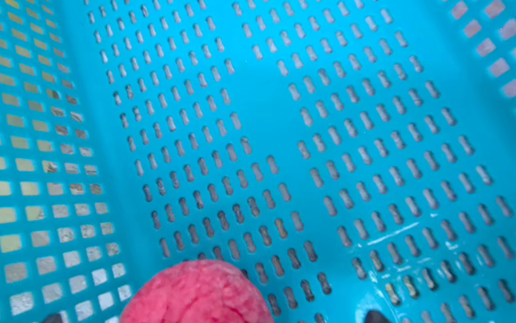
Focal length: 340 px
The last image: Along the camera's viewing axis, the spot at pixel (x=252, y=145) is 7.5 in out.
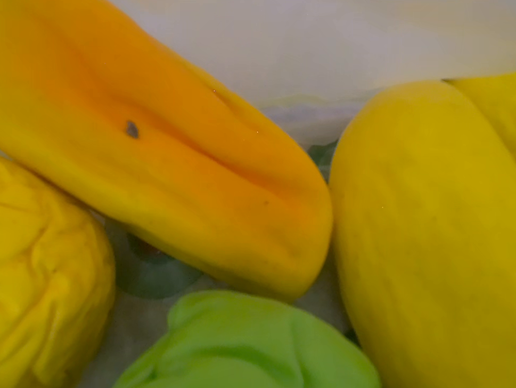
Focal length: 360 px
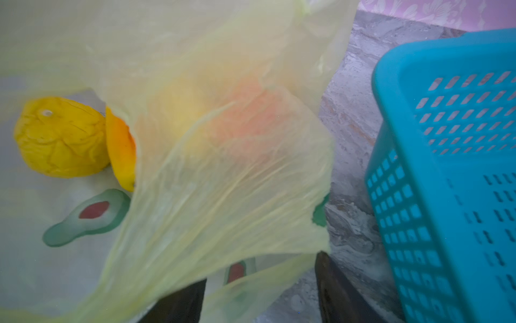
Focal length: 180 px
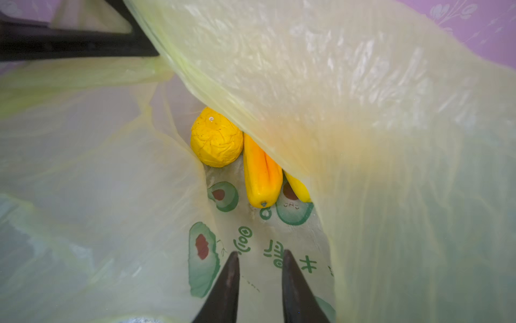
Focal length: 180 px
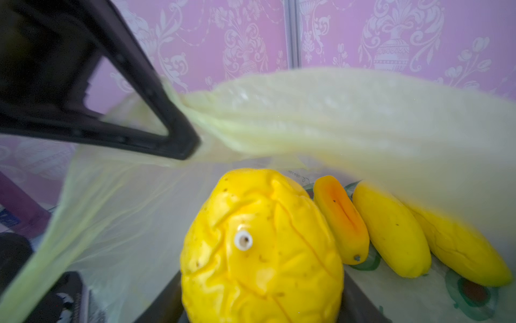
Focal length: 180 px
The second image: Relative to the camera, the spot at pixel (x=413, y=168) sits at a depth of 3.7 in.
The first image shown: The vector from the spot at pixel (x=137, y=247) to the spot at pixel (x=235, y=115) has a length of 3.5 in.
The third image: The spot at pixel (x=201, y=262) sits 4.2 in from the camera.
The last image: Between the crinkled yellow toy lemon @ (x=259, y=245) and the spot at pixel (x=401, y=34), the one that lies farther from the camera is the spot at pixel (x=401, y=34).
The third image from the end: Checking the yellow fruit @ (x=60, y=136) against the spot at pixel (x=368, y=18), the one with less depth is the yellow fruit @ (x=60, y=136).
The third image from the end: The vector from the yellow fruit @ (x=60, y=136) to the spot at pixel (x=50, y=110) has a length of 0.8 in.
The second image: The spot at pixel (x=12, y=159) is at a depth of 3.3 in.
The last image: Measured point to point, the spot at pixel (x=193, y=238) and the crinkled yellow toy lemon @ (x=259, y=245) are 1.0 in apart.
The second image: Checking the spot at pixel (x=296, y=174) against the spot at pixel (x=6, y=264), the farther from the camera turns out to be the spot at pixel (x=296, y=174).
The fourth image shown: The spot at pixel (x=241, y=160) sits 10.2 in from the camera.
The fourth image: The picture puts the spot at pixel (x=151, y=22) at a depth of 3.3 in.
